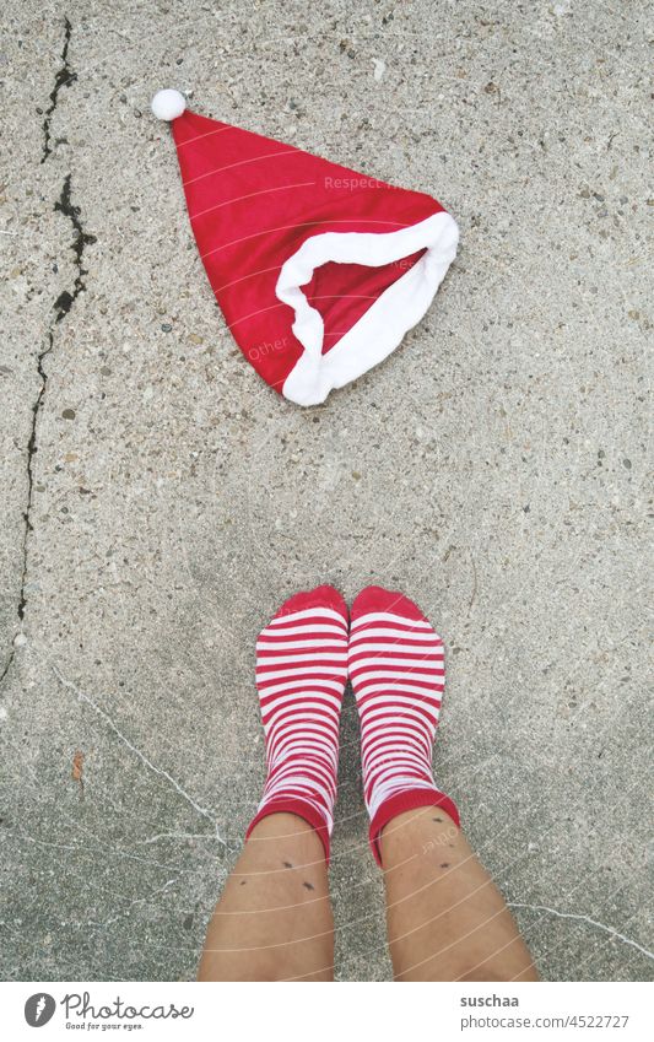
Q: Do you think the white fur trim or the santa hat is bigger in real life?
A: The santa hat
Q: Tell me the distance from the viewpoint to the white fur trim.
A: 105.0 centimeters
